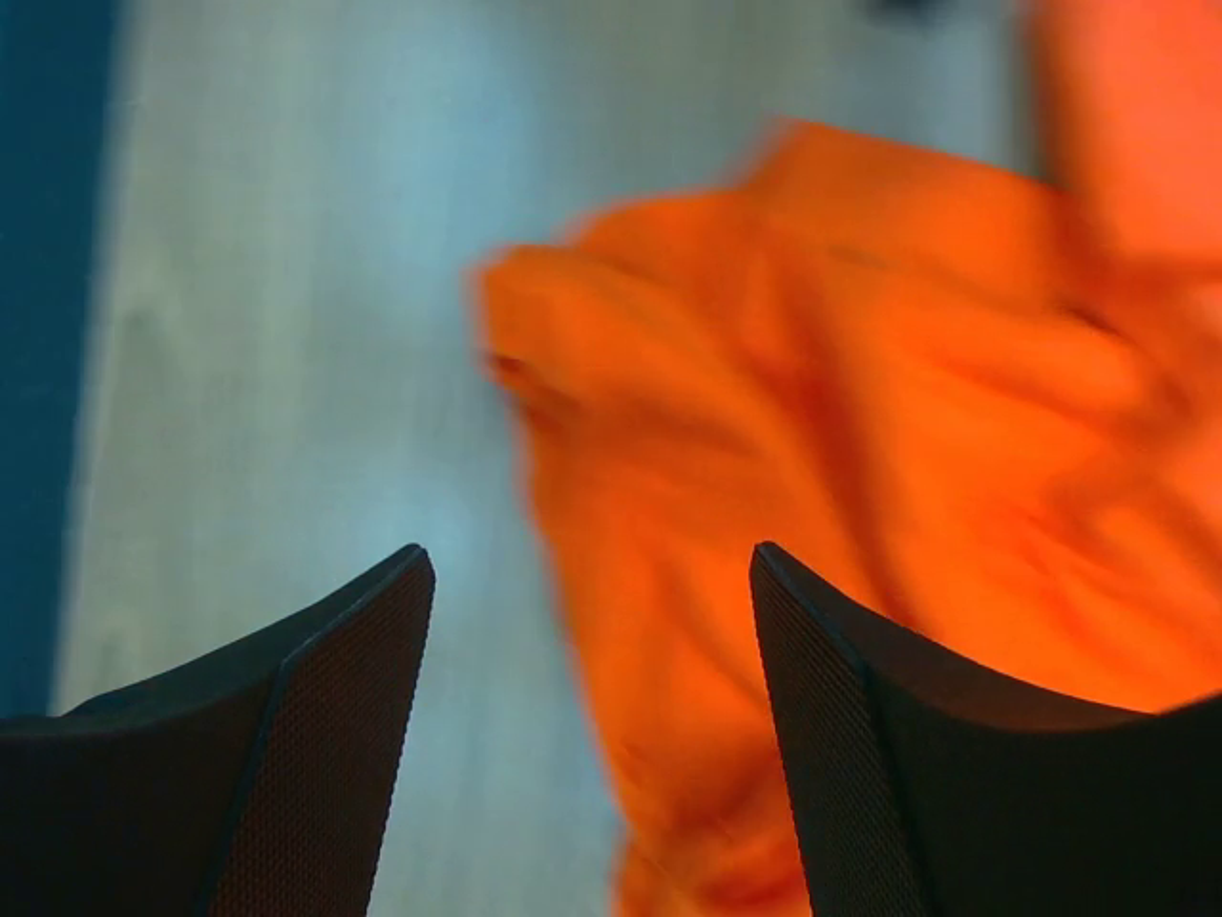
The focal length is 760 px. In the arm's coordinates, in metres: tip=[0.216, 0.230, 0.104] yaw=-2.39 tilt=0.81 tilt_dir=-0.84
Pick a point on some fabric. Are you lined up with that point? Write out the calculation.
Fabric: pixel (927, 371)
Going straight down, the gripper lands at: (593, 508)
Gap right in the image: about 0.101 m
Gap up in the image: about 0.041 m
Image right, in the arm's axes = (cos(yaw), sin(yaw)) = (cos(-2.39), sin(-2.39)) = (-0.731, -0.683)
Image up, in the arm's axes = (-sin(yaw), cos(yaw)) = (0.683, -0.731)
Move = gap right * image right + gap up * image up = 0.101 * (-0.731, -0.683) + 0.041 * (0.683, -0.731) = (-0.046, -0.099) m
New position = tip + move = (0.216, 0.230) + (-0.046, -0.099) = (0.170, 0.131) m
Distance to move = sqrt((-0.046)^2 + (-0.099)^2) = 0.109 m
Lined up (within 0.02 m)? 0.109 >= 0.02, so no
